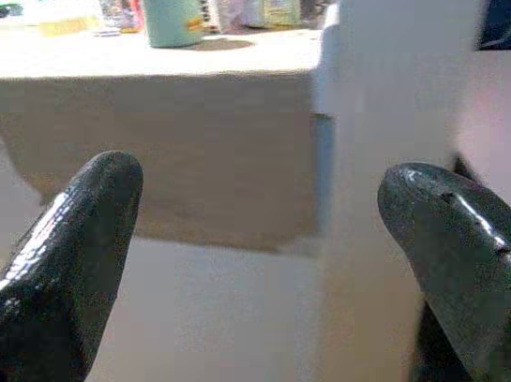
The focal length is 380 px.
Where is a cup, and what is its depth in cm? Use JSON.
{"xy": [181, 12], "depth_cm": 46.4}
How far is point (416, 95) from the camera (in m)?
0.276
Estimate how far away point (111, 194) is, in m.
0.081
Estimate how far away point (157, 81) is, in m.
0.319
